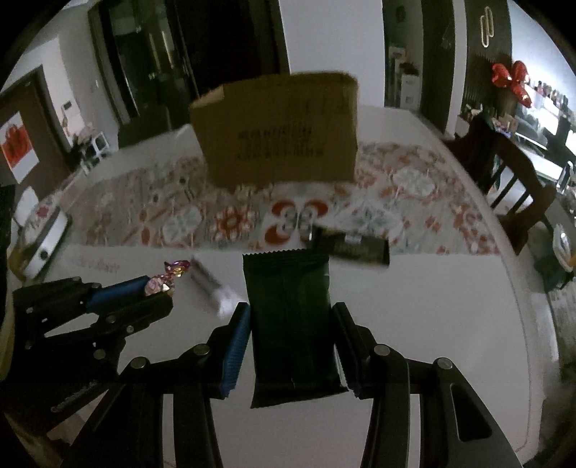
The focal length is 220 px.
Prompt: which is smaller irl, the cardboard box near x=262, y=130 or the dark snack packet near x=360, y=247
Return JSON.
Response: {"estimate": "dark snack packet"}

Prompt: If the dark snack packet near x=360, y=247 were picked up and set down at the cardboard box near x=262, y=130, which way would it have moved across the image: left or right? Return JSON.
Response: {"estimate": "left"}

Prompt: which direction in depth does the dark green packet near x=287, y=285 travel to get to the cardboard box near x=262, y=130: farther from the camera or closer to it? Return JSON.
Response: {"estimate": "farther"}

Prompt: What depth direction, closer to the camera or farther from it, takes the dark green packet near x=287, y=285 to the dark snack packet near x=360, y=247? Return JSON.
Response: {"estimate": "farther"}

